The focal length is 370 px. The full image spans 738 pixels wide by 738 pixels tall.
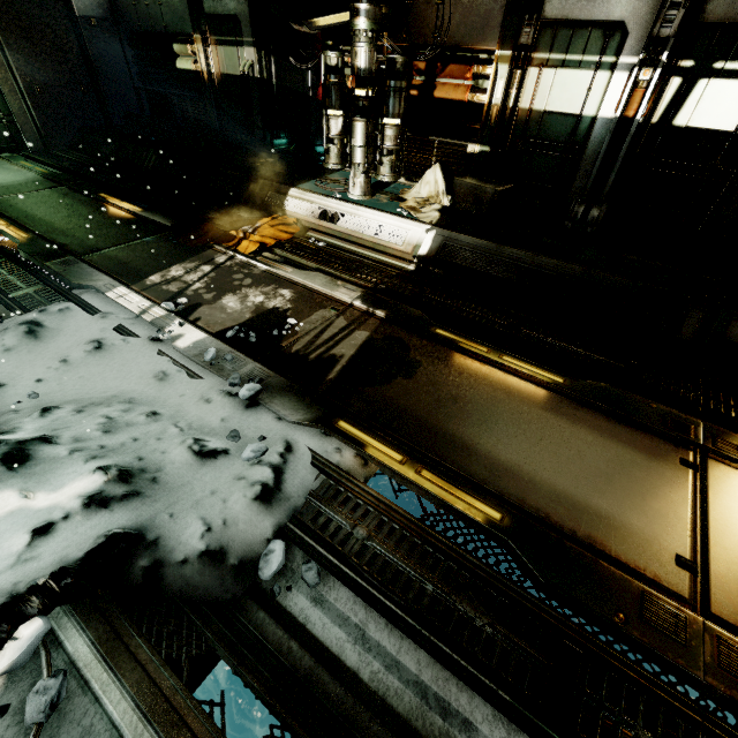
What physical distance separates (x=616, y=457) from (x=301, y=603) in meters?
2.57

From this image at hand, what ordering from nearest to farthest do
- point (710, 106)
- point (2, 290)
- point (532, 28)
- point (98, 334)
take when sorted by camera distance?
1. point (98, 334)
2. point (2, 290)
3. point (710, 106)
4. point (532, 28)

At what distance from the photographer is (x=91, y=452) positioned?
2.27 m

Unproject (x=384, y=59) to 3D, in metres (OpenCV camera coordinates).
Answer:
(0.21, -4.19, 4.99)

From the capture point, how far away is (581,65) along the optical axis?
502cm

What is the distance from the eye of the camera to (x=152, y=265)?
501 cm

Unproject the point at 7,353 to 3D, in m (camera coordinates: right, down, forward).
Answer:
(-3.26, -0.14, 3.33)

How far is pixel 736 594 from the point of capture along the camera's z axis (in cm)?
219

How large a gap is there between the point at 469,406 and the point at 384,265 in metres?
2.89

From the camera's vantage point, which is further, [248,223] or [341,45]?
[341,45]

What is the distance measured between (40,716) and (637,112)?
7.47 metres

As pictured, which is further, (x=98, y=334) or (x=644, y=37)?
(x=644, y=37)

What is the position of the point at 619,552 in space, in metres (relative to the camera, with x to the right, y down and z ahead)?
(1.59, 1.17, 2.34)

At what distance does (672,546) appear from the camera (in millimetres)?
2395

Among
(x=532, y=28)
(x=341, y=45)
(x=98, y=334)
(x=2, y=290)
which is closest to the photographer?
(x=98, y=334)

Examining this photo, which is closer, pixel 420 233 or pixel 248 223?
pixel 420 233

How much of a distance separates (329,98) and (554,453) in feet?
19.5

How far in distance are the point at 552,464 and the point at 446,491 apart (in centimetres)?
93

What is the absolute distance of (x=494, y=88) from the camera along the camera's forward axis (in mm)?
5691

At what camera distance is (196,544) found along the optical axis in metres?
2.03

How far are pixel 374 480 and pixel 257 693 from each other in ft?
12.3

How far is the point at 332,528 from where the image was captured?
234 cm

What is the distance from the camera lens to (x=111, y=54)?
9859 millimetres
